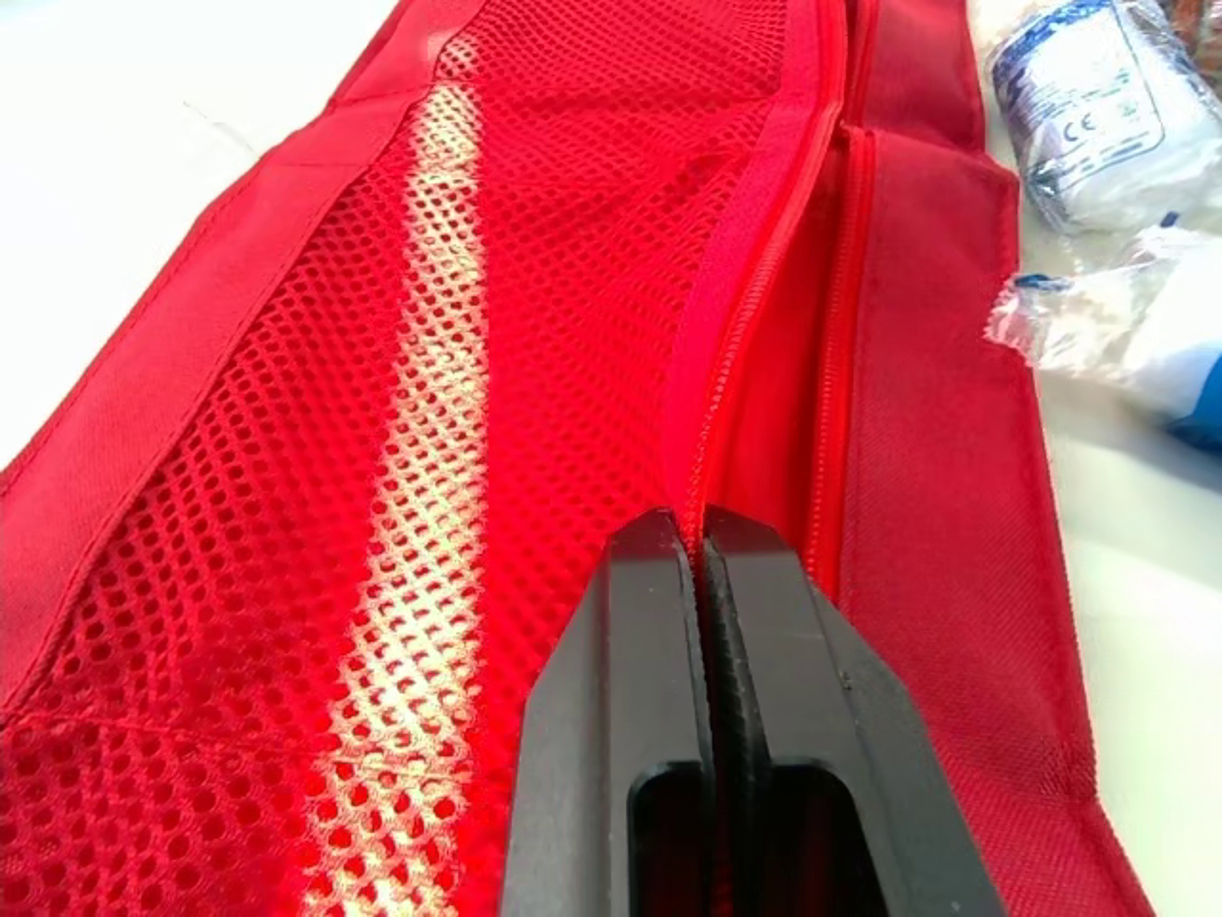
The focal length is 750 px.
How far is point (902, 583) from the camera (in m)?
0.113
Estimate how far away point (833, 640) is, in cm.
6.7
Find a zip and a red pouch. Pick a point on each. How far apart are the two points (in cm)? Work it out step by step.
Zip: pixel (833, 402), depth ≈ 12.5 cm
Red pouch: pixel (583, 268), depth ≈ 14.2 cm
Offset in the image plane ≈ 5.0 cm
Depth offset = 14.2 - 12.5 = 1.7 cm
Total distance = sqrt(offset in the image plane^2 + depth offset^2) = sqrt(5.0^2 + 1.7^2) = 5.3 cm
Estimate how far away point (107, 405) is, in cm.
13.1
